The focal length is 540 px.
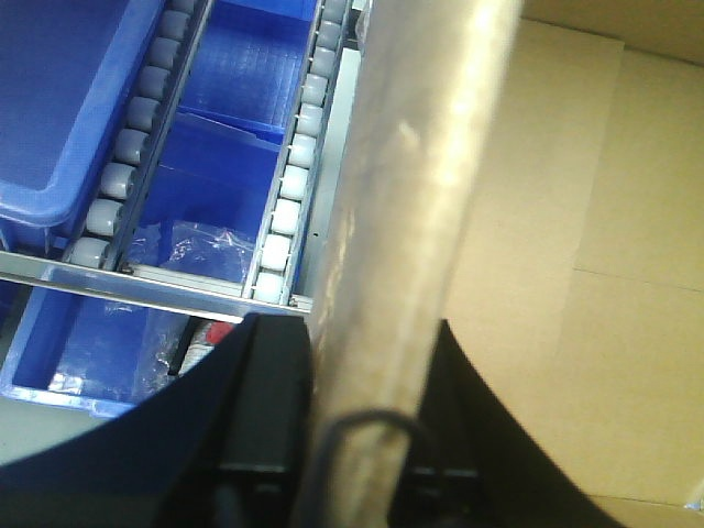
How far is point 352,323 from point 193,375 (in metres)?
0.030

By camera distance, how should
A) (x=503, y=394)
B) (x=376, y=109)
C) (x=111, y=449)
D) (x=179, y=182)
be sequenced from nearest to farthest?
(x=111, y=449) < (x=376, y=109) < (x=503, y=394) < (x=179, y=182)

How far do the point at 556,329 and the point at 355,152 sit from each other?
0.261m

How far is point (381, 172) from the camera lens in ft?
0.253

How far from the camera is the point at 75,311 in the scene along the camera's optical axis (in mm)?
904

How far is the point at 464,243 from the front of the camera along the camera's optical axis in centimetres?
31.8

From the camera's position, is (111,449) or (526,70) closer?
(111,449)

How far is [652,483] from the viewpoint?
0.337 meters

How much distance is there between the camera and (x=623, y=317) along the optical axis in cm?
32.5

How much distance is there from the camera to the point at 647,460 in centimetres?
33.4

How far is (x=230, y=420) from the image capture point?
0.080 m

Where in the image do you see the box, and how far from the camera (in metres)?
[407, 177], 0.072 metres

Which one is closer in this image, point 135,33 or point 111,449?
point 111,449

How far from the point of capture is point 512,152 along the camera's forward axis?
1.052 feet

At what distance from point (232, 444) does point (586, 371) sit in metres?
0.297

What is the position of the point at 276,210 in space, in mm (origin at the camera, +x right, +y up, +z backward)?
(-58, 28, -499)

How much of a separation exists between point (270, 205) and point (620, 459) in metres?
0.333

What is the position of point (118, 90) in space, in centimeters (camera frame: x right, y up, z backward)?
(-15.9, 10.8, -39.2)
